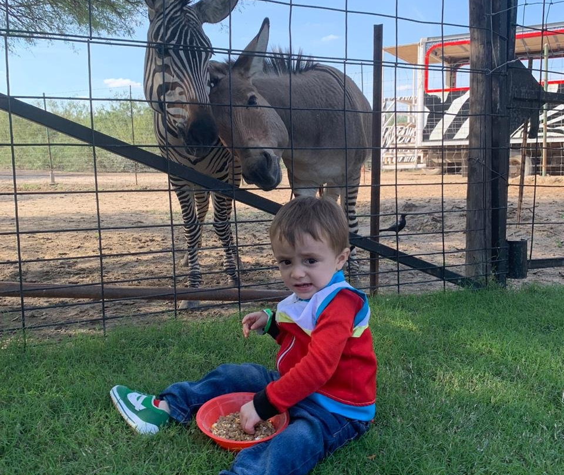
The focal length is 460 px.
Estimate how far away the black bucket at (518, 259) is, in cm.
431.6
